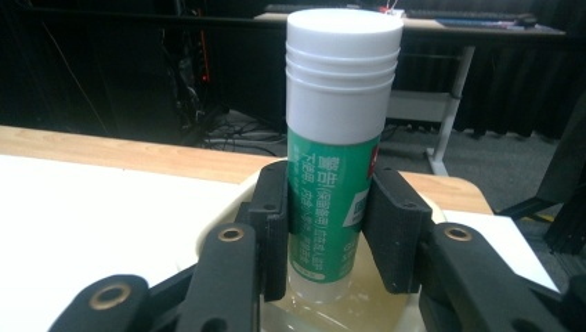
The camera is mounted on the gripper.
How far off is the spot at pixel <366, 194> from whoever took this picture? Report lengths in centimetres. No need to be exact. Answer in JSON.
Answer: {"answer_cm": 9}
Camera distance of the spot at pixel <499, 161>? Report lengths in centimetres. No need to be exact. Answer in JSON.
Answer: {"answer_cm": 177}
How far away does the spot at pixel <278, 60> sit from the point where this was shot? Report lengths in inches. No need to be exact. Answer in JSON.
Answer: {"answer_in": 62}
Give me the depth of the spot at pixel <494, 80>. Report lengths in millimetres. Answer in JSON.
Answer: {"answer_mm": 1830}
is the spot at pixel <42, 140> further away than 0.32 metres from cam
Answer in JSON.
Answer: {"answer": true}
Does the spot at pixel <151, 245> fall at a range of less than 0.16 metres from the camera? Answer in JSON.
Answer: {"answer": false}
